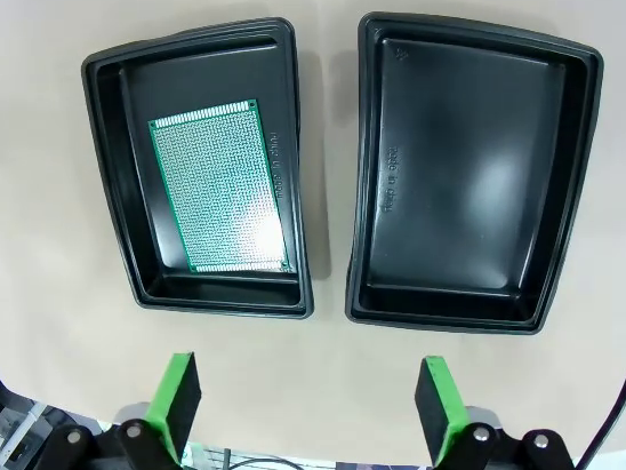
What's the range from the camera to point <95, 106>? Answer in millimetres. ~233 millimetres
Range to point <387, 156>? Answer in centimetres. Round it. ~25 centimetres
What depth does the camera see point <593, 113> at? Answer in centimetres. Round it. ~19 centimetres
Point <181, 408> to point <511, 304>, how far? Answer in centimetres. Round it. ~24 centimetres
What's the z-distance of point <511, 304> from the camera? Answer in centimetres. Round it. ~27 centimetres
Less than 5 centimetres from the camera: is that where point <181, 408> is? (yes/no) no
